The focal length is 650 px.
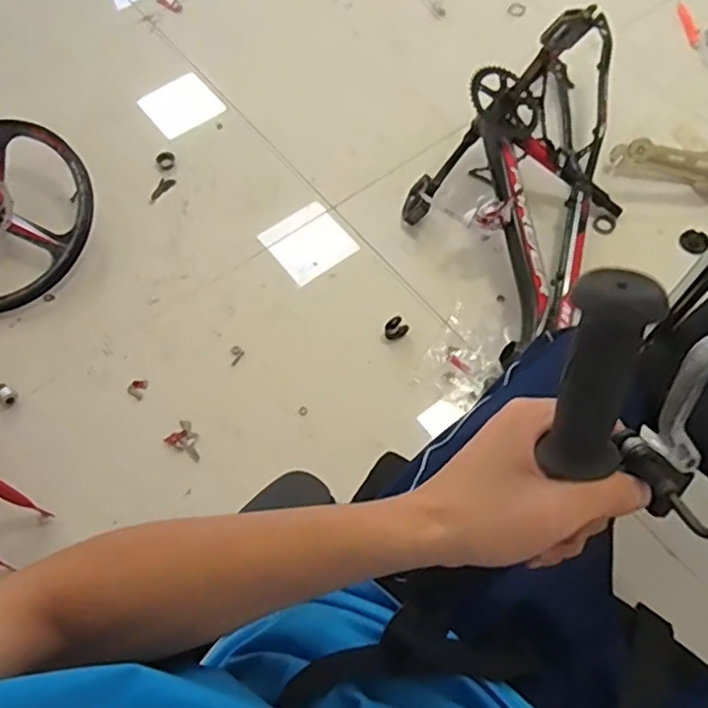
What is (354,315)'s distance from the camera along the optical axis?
125.8cm

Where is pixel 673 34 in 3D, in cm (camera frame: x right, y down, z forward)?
(76.5, -76.8, 161.1)

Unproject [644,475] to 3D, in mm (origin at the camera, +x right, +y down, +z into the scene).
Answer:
(141, 59, 322)

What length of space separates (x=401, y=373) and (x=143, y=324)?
20.14 inches

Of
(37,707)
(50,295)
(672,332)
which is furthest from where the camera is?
(50,295)

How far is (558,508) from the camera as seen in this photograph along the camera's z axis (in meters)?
0.30

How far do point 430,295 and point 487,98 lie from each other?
0.41 meters

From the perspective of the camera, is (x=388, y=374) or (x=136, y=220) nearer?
(x=388, y=374)

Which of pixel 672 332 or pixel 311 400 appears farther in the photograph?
pixel 311 400

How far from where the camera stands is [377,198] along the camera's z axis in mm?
1393

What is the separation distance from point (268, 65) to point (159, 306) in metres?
0.73

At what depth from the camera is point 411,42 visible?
1633 millimetres

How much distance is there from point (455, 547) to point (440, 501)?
0.081ft

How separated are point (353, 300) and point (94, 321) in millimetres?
512

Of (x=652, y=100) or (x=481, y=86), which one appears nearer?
(x=481, y=86)

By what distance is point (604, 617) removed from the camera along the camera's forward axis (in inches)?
22.06

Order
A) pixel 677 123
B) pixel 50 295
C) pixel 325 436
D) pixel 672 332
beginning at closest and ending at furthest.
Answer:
pixel 672 332 < pixel 325 436 < pixel 50 295 < pixel 677 123

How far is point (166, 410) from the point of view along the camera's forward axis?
3.830ft

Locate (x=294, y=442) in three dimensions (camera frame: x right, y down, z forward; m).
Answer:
(-0.108, 0.158, 1.146)

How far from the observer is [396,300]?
1.27 metres

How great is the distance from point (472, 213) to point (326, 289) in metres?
0.32

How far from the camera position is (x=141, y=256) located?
1316mm

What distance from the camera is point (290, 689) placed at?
39.0cm
